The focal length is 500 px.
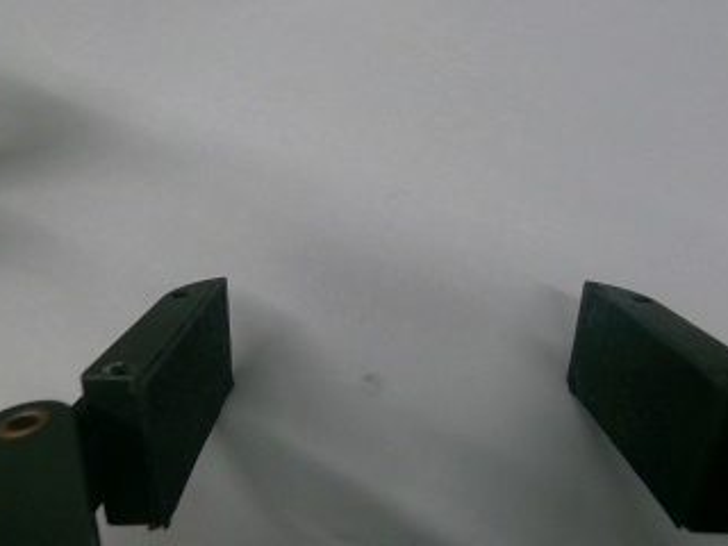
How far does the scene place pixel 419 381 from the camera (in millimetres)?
103

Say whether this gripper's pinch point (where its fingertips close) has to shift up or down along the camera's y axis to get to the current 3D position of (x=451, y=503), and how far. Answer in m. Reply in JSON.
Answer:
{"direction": "down", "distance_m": 0.036}

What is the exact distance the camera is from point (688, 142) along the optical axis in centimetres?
13.8

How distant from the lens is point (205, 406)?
7.6cm

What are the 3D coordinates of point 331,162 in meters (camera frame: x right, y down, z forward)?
(-0.009, -0.029, 0.132)

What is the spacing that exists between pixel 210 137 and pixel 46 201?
0.045 meters

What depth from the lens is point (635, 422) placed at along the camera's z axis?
0.243ft

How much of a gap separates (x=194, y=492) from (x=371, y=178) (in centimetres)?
8.3

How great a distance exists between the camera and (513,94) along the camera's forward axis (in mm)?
146

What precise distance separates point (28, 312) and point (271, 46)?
0.342ft

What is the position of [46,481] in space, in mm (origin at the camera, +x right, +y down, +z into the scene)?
(-31, 20, 47)

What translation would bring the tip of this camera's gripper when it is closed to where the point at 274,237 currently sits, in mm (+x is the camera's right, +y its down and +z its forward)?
(-28, -15, 7)

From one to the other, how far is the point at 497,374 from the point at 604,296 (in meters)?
0.030

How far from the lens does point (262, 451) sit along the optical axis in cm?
9.5

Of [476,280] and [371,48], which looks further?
[371,48]

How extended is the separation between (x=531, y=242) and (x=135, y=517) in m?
0.099

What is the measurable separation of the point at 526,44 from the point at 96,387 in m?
0.156

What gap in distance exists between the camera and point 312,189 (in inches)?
5.01

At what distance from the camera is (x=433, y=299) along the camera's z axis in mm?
112

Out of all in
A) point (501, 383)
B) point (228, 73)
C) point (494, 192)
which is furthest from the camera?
point (228, 73)

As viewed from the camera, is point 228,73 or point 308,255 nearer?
point 308,255

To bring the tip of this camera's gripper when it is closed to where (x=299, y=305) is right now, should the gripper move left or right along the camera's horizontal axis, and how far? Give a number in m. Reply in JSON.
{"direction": "left", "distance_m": 0.021}

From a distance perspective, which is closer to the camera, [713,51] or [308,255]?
[308,255]

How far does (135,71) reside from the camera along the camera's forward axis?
149mm

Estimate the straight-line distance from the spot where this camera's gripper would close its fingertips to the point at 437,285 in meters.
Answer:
0.011

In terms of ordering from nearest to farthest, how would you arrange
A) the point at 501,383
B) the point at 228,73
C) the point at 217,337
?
1. the point at 217,337
2. the point at 501,383
3. the point at 228,73

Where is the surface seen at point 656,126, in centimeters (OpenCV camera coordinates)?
(8.2, -4.1, 14.0)
